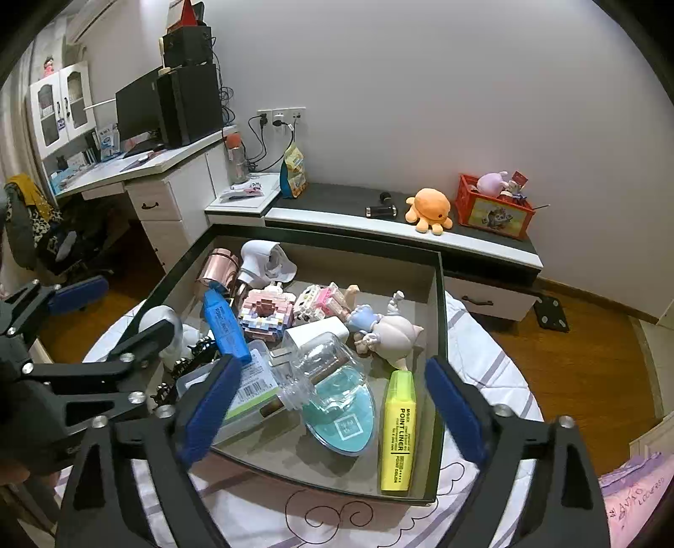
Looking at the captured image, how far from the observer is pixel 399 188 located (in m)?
1.135

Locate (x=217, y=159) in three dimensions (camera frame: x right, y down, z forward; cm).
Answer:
(-52.1, -59.2, 100.2)

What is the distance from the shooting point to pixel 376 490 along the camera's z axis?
149 mm

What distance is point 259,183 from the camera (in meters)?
1.063

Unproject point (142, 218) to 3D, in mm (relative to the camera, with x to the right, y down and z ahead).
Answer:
(-854, -316, 915)

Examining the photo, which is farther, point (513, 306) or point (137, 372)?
point (513, 306)

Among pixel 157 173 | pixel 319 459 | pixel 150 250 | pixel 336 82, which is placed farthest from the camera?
pixel 150 250

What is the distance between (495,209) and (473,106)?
45.5cm

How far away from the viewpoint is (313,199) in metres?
1.082

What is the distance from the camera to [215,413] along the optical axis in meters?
0.079

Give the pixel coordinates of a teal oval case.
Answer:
(343, 415)

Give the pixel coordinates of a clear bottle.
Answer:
(320, 366)

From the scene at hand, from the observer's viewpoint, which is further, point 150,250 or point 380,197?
point 150,250

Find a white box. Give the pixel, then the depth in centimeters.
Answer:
[316,330], 20.1 centimeters

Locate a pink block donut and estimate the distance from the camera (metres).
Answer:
[265,315], 0.248 metres

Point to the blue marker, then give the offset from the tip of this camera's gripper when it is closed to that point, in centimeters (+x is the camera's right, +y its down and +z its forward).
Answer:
(223, 325), offset (-9.3, -0.6, 7.9)

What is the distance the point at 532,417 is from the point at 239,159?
1336 mm

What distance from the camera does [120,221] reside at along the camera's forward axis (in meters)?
1.688

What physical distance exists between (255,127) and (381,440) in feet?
4.318

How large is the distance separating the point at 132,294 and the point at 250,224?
0.968 meters

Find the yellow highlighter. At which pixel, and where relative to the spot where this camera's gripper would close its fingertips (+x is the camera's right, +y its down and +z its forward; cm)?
(397, 429), offset (4.9, 7.0, 4.3)

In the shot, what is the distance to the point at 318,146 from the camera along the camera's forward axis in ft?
3.541

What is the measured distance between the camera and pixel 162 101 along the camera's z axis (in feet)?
2.241
